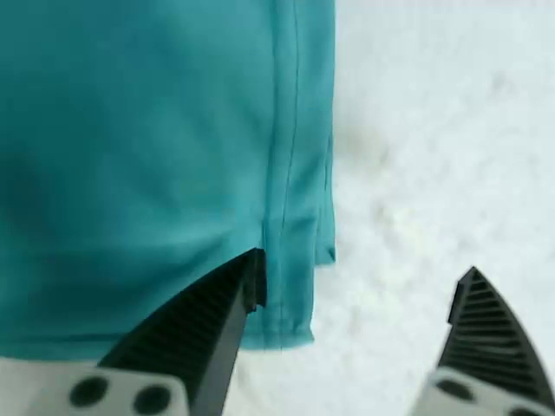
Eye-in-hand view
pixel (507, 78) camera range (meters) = 0.14
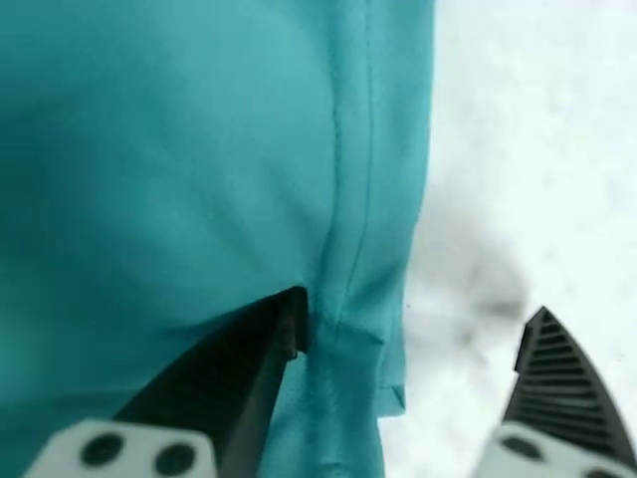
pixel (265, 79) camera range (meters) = 0.10
